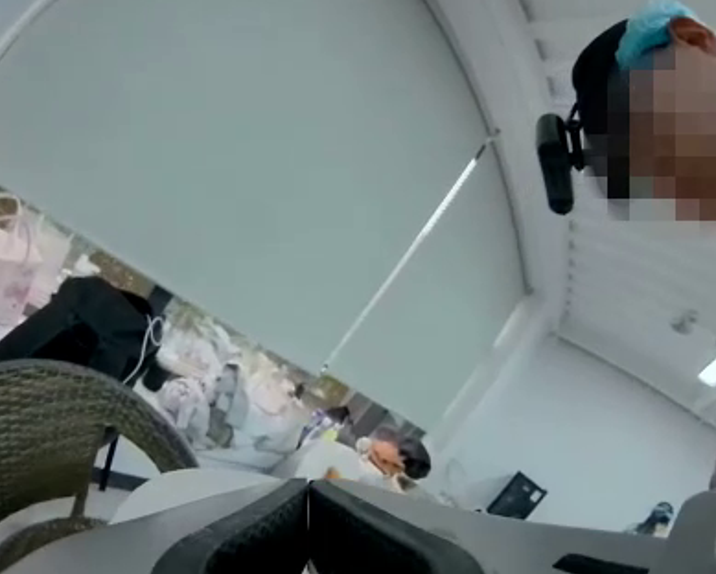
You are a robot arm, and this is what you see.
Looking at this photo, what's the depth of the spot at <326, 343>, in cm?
130.9 centimeters
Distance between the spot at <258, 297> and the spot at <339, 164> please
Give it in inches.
24.1 inches
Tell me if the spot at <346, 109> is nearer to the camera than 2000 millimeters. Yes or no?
yes
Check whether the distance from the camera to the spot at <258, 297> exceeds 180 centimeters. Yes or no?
no
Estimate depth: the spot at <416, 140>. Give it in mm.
1319 millimeters
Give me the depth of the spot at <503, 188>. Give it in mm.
1929 millimeters
